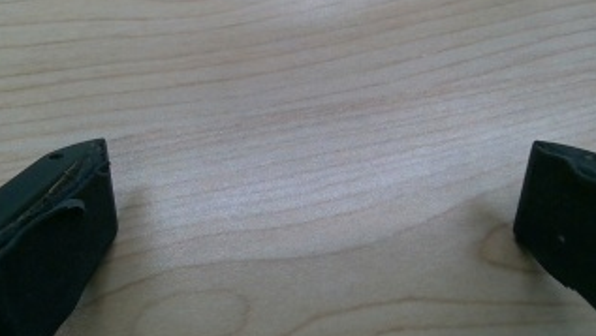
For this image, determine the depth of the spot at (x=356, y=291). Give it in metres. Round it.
roughly 0.09 m
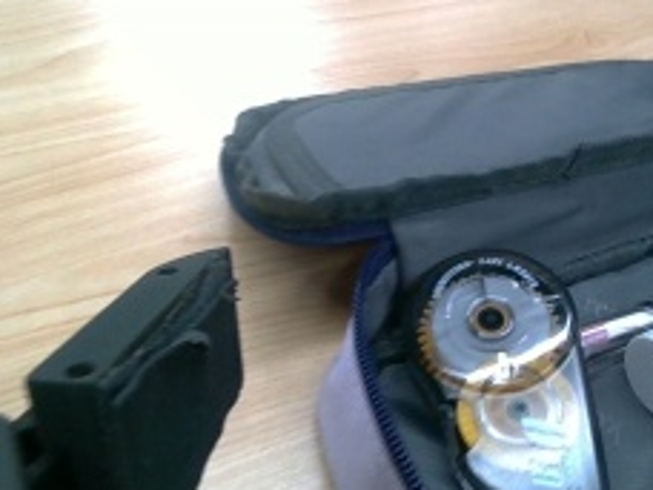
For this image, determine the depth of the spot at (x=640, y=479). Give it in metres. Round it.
roughly 0.16 m
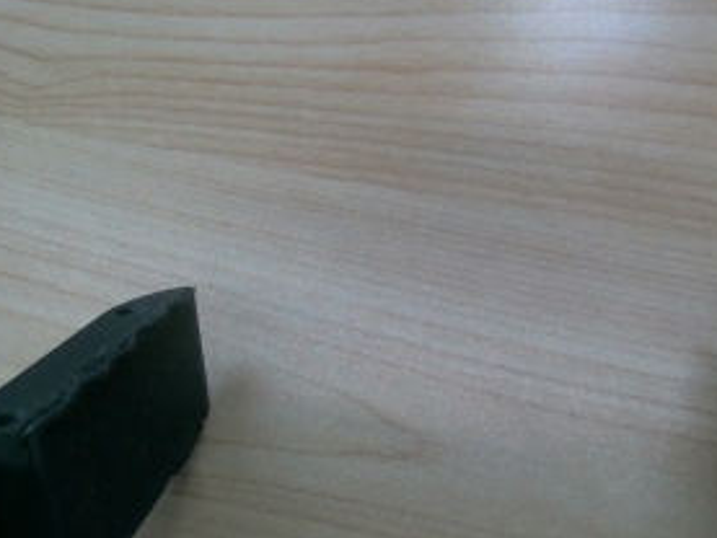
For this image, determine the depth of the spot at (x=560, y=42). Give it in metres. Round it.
roughly 0.13 m
